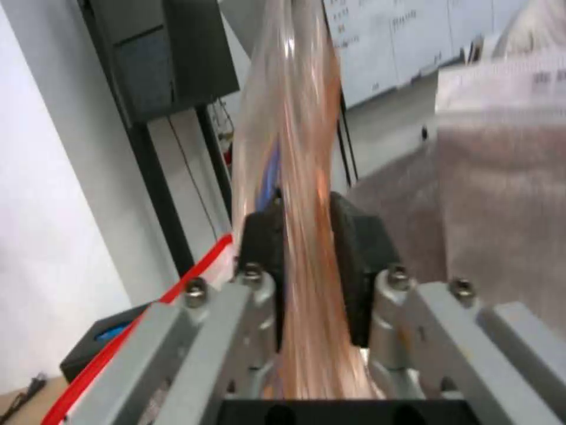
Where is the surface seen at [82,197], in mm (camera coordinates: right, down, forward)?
(-473, -25, 669)

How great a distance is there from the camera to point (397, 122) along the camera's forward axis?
2.621 m

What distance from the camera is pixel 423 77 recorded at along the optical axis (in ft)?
7.900

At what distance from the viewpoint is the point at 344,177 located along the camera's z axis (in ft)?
8.943

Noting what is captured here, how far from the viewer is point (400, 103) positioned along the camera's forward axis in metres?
2.568

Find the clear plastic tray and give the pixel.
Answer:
(294, 136)

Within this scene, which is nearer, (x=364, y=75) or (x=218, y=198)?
(x=218, y=198)

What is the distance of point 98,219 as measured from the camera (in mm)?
696

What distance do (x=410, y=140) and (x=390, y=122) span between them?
0.798ft

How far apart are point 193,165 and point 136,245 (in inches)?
16.87

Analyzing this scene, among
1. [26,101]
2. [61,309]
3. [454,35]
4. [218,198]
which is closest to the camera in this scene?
[26,101]

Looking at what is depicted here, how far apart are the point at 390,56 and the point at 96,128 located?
229.6cm

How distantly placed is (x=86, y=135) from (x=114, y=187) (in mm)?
115

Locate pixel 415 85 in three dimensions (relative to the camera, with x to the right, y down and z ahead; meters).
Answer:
(1.155, -0.835, 2.513)

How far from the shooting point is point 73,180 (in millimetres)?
656

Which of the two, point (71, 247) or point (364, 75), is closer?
point (71, 247)

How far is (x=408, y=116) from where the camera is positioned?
2603mm

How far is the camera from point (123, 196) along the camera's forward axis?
0.784 meters
